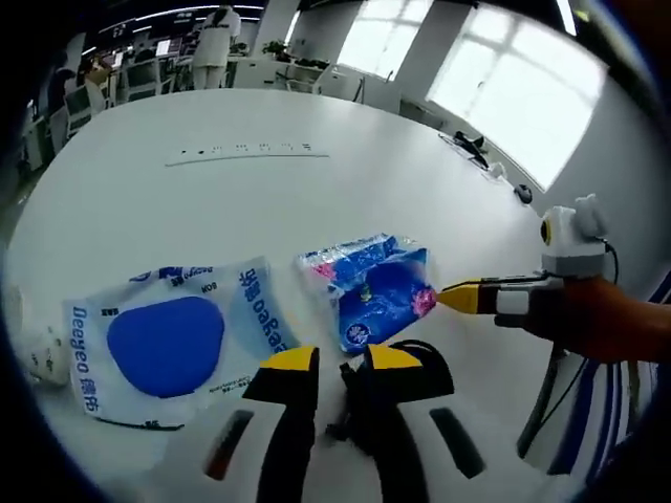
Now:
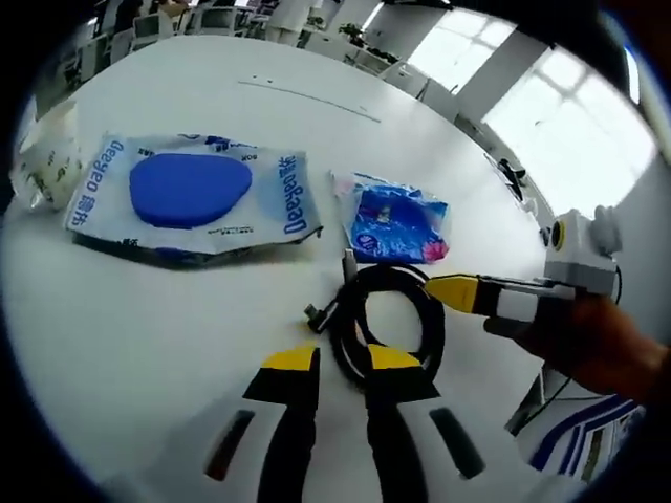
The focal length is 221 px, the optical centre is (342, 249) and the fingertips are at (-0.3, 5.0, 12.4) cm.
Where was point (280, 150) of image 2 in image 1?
[236, 264]
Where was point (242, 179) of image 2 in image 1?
[214, 321]
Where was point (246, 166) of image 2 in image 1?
[211, 301]
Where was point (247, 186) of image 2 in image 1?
[222, 327]
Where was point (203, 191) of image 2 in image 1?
[185, 349]
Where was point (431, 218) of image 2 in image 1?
[413, 268]
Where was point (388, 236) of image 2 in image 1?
[375, 313]
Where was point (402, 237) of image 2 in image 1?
[388, 305]
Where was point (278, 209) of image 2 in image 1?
[260, 343]
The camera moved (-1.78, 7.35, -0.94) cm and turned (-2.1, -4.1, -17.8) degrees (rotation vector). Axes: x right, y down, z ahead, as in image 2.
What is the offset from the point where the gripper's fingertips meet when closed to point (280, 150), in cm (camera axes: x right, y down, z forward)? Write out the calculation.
Same point in image 1: (236, 264)
Lens distortion: too large to triangulate
Depth by eye: about 19.1 cm
Right of the camera: about -6.0 cm
Down from the camera: about -9.5 cm
Offset = (right, down, depth) - fingertips = (-6.0, -9.5, 19.1) - (-0.3, 5.0, 12.4) = (-5.7, -14.5, 6.7) cm
Would the fingertips close on that exact spot? no
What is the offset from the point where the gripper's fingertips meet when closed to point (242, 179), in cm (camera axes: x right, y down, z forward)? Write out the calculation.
Same point in image 1: (214, 321)
Lens distortion: too large to triangulate
Depth by eye: about 15.6 cm
Right of the camera: about -7.9 cm
Down from the camera: about -5.5 cm
Offset = (right, down, depth) - fingertips = (-7.9, -5.5, 15.6) - (-0.3, 5.0, 12.4) = (-7.6, -10.5, 3.2) cm
Would the fingertips close on that exact spot? no
